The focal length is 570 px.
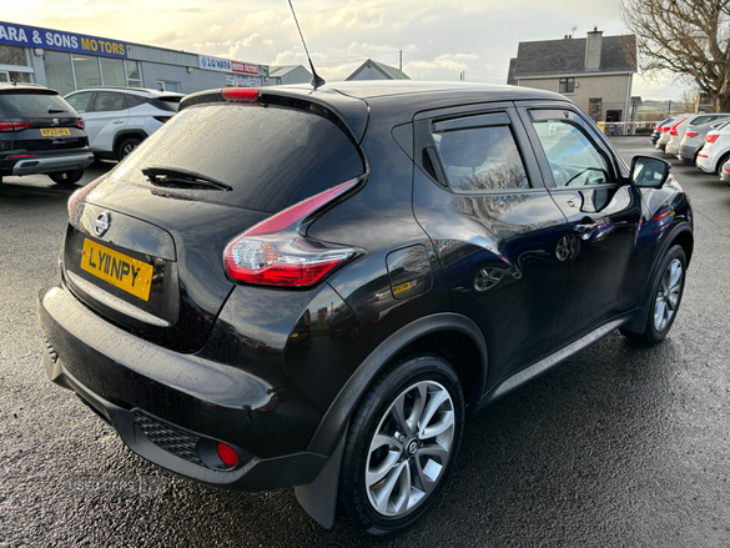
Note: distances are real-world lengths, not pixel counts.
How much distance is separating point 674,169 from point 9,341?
58.6 feet

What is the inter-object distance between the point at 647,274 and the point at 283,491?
102 inches

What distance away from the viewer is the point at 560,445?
9.43 ft

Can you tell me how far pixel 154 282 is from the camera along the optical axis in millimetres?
2010

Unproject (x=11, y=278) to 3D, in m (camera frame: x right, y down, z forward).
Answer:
(-3.23, 0.05, 5.22)

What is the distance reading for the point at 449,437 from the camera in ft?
7.80

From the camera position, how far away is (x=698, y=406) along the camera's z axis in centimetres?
326

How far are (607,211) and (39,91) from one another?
9.08m

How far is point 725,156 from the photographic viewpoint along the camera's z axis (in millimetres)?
13072

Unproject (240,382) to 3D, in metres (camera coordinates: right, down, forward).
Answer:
(-0.39, 0.34, 1.80)

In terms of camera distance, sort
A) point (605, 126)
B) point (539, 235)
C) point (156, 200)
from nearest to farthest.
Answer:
point (156, 200) → point (539, 235) → point (605, 126)

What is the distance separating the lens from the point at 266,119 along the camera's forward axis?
89.5 inches

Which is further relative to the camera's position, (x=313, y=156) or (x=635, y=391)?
(x=635, y=391)

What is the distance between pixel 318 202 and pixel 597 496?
1783mm

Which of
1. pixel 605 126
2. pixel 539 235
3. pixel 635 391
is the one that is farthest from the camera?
pixel 605 126

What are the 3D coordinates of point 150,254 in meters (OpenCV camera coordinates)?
(-0.76, -0.07, 2.02)

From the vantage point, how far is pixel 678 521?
7.72ft

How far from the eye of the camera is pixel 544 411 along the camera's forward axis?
3195 mm

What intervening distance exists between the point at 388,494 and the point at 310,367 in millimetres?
694

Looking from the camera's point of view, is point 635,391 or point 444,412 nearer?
point 444,412

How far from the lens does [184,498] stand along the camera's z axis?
243cm

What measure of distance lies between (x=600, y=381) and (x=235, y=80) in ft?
116

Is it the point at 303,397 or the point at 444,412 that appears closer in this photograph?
the point at 303,397
